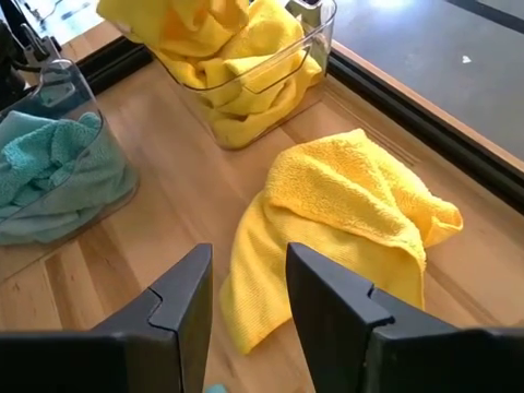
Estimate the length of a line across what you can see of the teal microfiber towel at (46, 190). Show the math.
Physical size ≈ 14.6 cm
Edge pixels: (1, 122), (72, 229)
Size in pixels = √((72 - 1)² + (229 - 122)²) = 128 px
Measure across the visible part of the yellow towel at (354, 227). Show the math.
Physical size ≈ 19.0 cm
Edge pixels: (231, 259), (448, 203)
Size in pixels = √((448 - 231)² + (259 - 203)²) = 224 px
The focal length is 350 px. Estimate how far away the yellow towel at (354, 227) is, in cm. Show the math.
Depth = focal length · physical size / size in pixels = 350 · 19.0 / 224 = 29.7 cm
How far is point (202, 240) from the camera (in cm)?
36.5
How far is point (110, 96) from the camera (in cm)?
52.9
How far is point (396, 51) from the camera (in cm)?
159.1
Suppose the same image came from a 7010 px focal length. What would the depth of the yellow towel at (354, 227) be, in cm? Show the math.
Depth = focal length · physical size / size in pixels = 7010 · 19.0 / 224 = 594.6 cm
